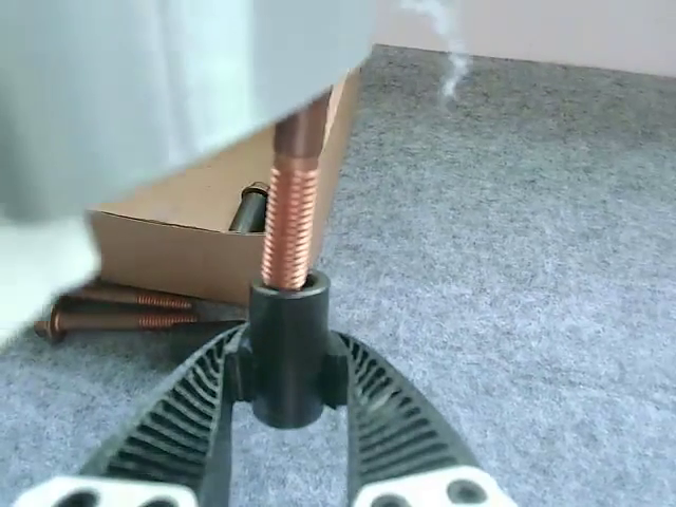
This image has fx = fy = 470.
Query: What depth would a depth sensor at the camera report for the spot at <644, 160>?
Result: 32.9cm
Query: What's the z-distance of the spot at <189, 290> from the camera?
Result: 23.4cm
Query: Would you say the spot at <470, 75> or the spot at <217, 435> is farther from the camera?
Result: the spot at <470, 75>
